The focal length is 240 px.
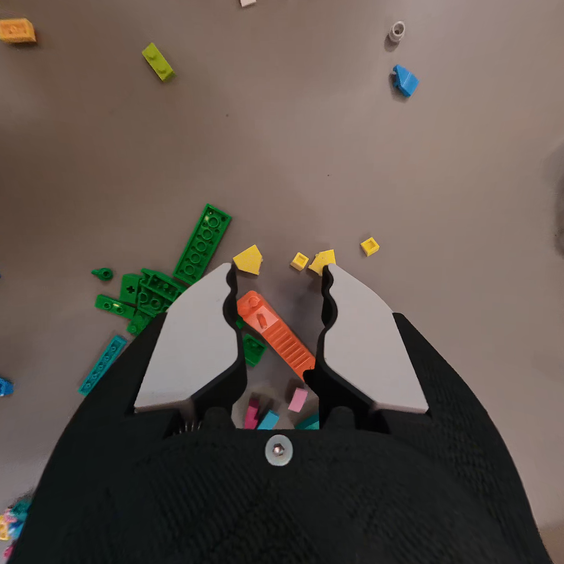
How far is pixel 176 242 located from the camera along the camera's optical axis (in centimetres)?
14.9

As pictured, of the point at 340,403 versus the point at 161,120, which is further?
the point at 161,120

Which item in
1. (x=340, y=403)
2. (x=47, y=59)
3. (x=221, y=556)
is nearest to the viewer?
(x=221, y=556)

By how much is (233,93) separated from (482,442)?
0.582ft

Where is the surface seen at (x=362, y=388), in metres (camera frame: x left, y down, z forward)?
(-0.022, 0.029, 0.066)

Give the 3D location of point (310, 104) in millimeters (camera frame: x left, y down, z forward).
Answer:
(-16, -100, 136)

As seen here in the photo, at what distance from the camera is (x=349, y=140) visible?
0.457 feet

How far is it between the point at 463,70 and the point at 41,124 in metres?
0.237

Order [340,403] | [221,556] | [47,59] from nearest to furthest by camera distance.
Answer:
1. [221,556]
2. [340,403]
3. [47,59]

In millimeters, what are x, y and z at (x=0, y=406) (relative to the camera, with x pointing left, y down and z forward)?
(192, 85, 166)

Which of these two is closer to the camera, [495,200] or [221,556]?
[221,556]

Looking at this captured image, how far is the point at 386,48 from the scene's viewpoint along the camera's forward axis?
132 mm

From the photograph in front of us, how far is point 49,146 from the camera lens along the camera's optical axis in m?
0.139

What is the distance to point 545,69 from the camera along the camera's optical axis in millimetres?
133

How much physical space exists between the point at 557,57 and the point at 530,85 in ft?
0.060

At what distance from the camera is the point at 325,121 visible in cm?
13.8

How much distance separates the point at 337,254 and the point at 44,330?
0.637 feet

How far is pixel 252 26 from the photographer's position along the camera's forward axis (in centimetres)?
13.0

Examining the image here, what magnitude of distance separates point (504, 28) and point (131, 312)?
264 millimetres

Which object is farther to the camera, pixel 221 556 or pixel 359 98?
pixel 359 98

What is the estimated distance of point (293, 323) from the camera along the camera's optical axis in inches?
6.23

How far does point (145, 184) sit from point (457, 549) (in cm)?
18.0

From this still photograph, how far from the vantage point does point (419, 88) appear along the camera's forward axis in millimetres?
135
